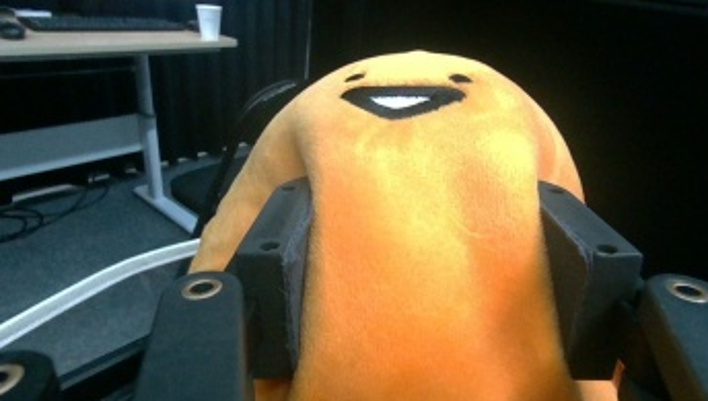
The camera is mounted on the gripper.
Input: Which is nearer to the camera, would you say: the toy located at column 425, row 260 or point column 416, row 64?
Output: the toy located at column 425, row 260
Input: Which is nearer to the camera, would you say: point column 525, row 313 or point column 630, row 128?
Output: point column 525, row 313
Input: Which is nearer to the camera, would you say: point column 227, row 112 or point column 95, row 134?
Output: point column 95, row 134
